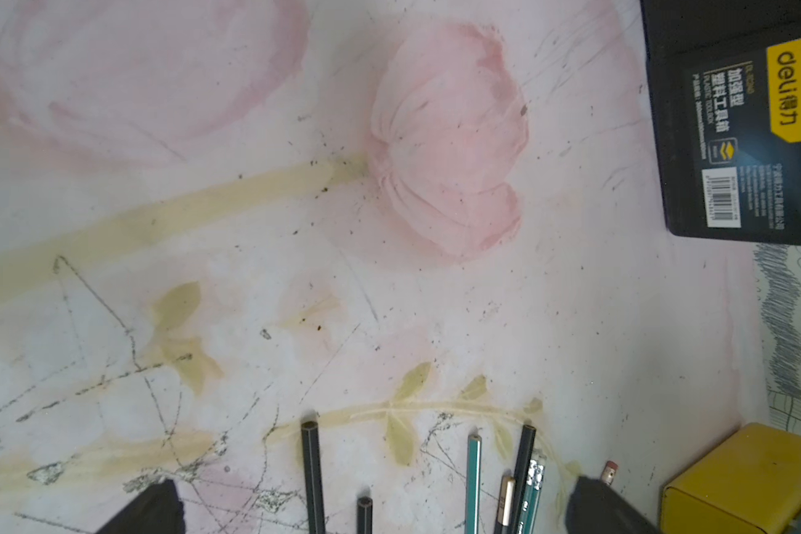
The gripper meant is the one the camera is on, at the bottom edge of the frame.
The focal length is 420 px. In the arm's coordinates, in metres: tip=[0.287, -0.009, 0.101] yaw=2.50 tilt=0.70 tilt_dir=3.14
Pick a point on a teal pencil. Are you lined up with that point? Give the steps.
Teal pencil: at (476, 441)
Where the gripper would land if it went straight down: (257, 395)
Error right in the image ≈ 0.121 m
Error up in the image ≈ -0.048 m
Image right, in the arm's axes = (cos(yaw), sin(yaw)) = (cos(2.50), sin(2.50)) = (-0.801, 0.598)
Image up, in the arm's axes = (-sin(yaw), cos(yaw)) = (-0.598, -0.801)
Move = error right * image right + error up * image up = 0.121 * (-0.801, 0.598) + (-0.048) * (-0.598, -0.801) = (-0.068, 0.111) m
Goal = tip + move = (0.287, -0.009) + (-0.068, 0.111) = (0.219, 0.102) m
Distance to move = sqrt((-0.068)^2 + 0.111^2) = 0.130 m
Lined up (within 0.02 m)? 0.130 >= 0.02, so no
